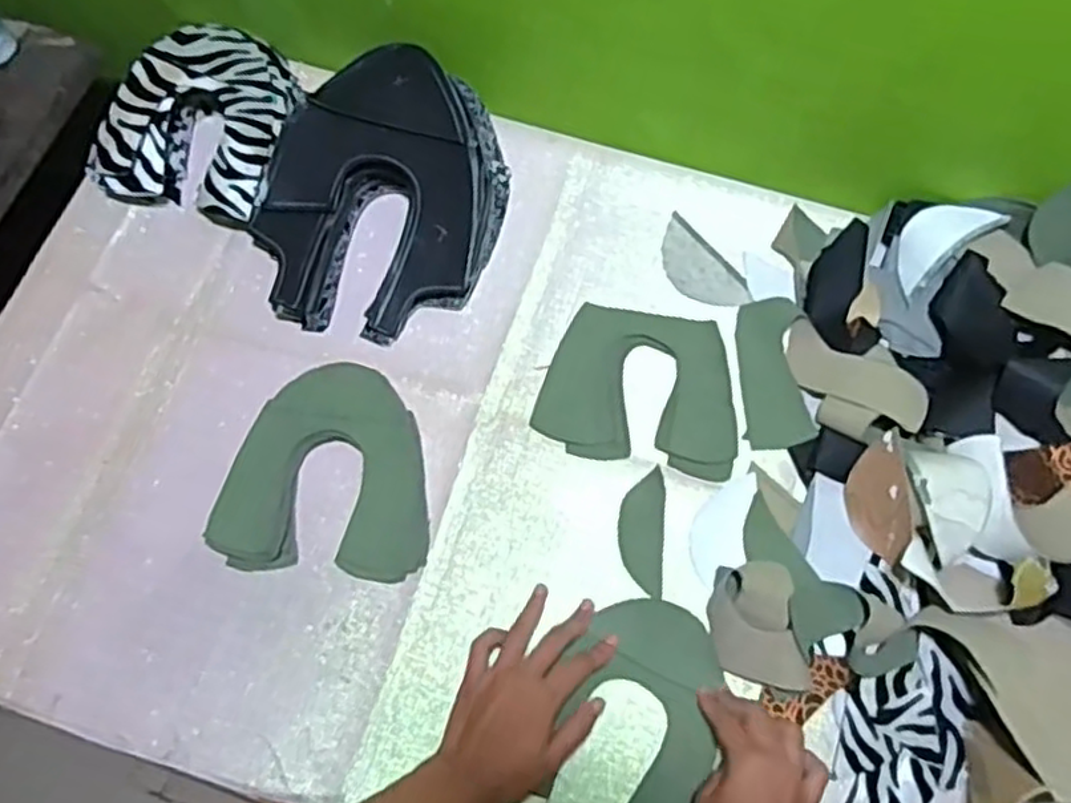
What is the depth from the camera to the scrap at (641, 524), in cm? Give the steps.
Edges: (656, 466), (652, 599)
Physical size across the view ≈ 10.3 cm
Apparent size = √((656 - 652)² + (599 - 466)²) = 133 px
Focal length ≈ 830 px
Depth = focal length × physical size / apparent size = 830 × 10.3 / 133 = 64.3 cm
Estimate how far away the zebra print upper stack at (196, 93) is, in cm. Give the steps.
Edges: (234, 27), (161, 206)
Physical size across the view ≈ 17.3 cm
Apparent size = √((234 - 161)² + (206 - 27)²) = 193 px
Depth = focal length × physical size / apparent size = 830 × 17.3 / 193 = 74.4 cm
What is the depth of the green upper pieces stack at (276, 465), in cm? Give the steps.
Edges: (203, 530), (430, 530)
Physical size across the view ≈ 17.9 cm
Apparent size = 430 - 203 = 227 px
Depth = focal length × physical size / apparent size = 830 × 17.9 / 227 = 65.4 cm
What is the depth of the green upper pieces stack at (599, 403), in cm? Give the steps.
Edges: (537, 396), (738, 434)
Physical size across the view ≈ 16.9 cm
Apparent size = √((738 - 537)² + (434 - 396)²) = 205 px
Depth = focal length × physical size / apparent size = 830 × 16.9 / 205 = 68.4 cm
